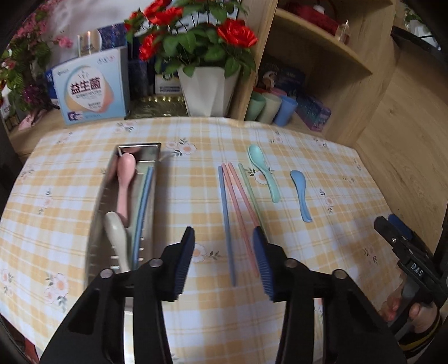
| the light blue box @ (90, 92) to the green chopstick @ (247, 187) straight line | 55 centimeters |
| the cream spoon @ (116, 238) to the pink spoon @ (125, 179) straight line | 11 centimeters |
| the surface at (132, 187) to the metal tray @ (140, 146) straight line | 8 centimeters |
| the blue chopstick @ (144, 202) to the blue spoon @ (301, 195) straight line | 31 centimeters |
